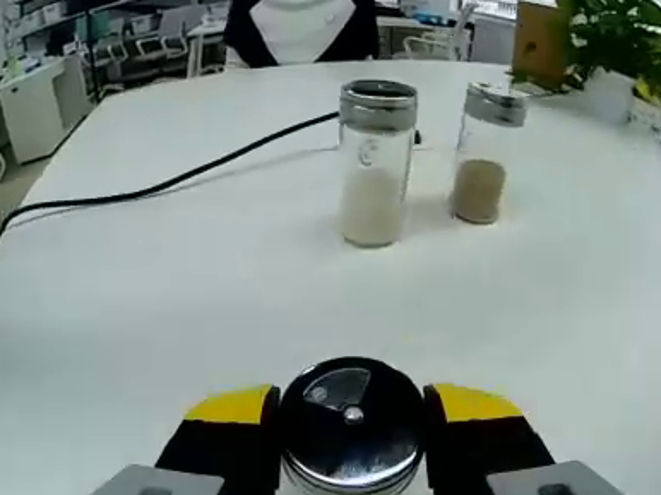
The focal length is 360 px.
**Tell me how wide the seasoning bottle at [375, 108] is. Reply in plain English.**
The breadth of the seasoning bottle at [375, 108] is about 1.8 inches.

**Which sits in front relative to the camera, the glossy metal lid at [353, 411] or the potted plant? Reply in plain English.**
From the camera's viewpoint, the closer of the glossy metal lid at [353, 411] and the potted plant is the glossy metal lid.

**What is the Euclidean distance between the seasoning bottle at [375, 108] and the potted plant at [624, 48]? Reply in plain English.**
Straight-line distance, the seasoning bottle at [375, 108] to the potted plant at [624, 48]: 30.8 inches.

